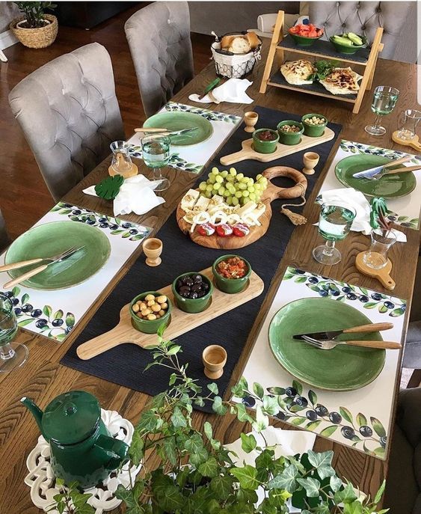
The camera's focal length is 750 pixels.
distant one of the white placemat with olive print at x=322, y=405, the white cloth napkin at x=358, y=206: white cloth napkin
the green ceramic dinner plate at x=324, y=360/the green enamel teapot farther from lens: green ceramic dinner plate
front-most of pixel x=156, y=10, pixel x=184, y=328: pixel x=184, y=328
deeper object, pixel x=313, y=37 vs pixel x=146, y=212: pixel x=313, y=37
